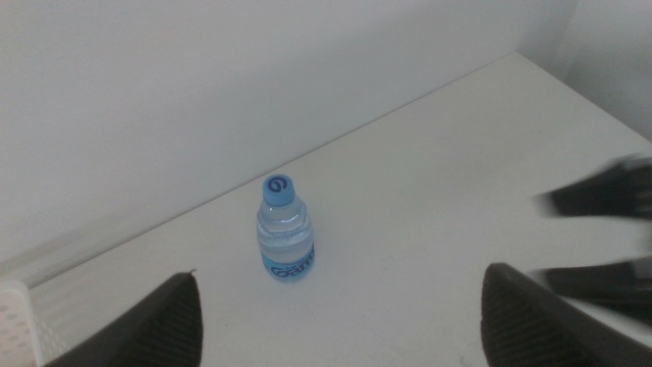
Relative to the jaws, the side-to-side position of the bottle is 5 cm left.
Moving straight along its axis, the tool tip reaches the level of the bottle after 34 cm.
